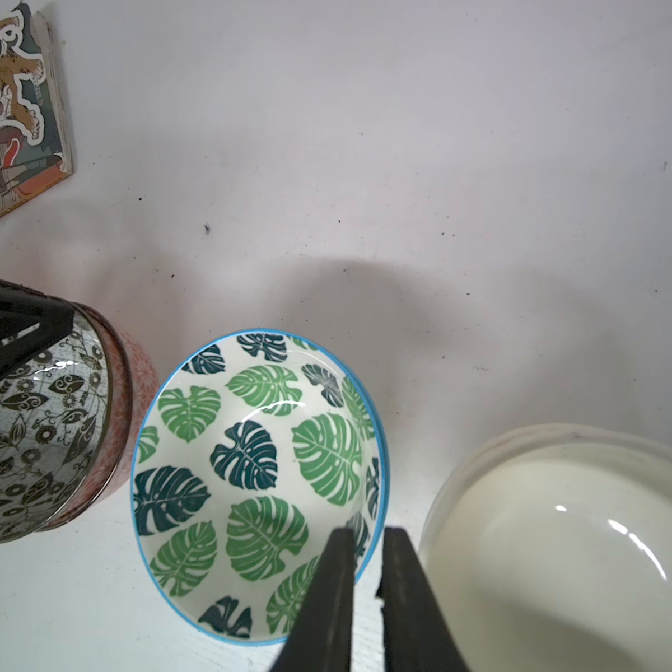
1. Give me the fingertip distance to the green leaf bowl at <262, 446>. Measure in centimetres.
13.0 cm
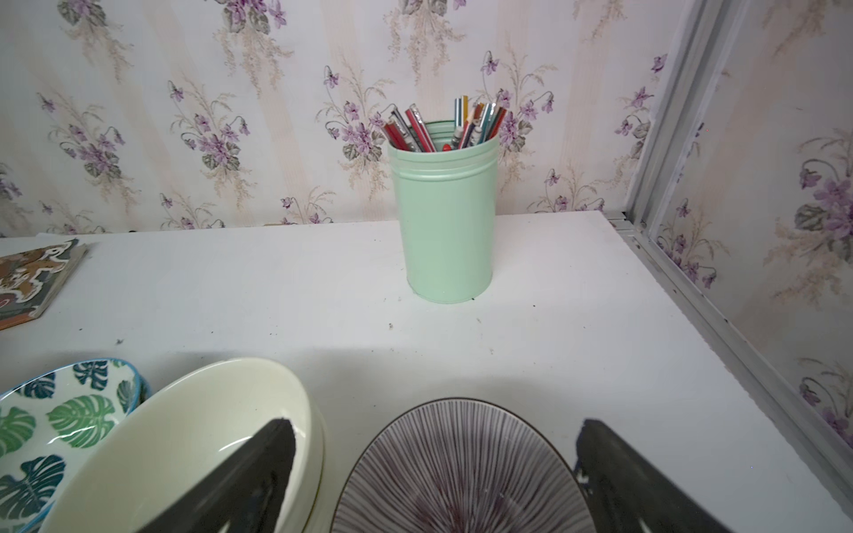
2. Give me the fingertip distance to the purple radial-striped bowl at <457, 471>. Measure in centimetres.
10.2 cm
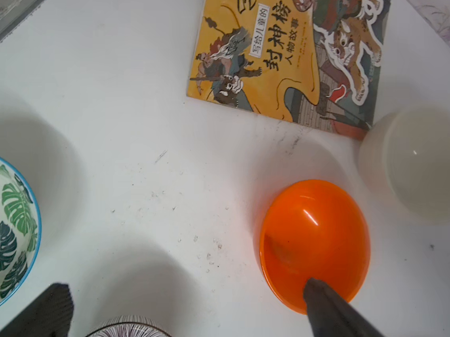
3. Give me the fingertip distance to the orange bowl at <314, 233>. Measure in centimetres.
22.6 cm
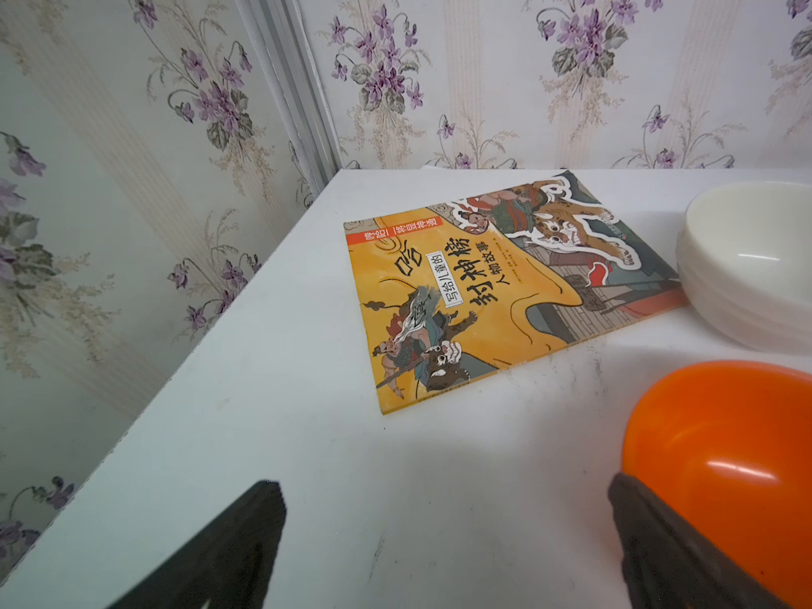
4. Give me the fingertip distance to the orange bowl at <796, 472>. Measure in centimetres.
15.0 cm
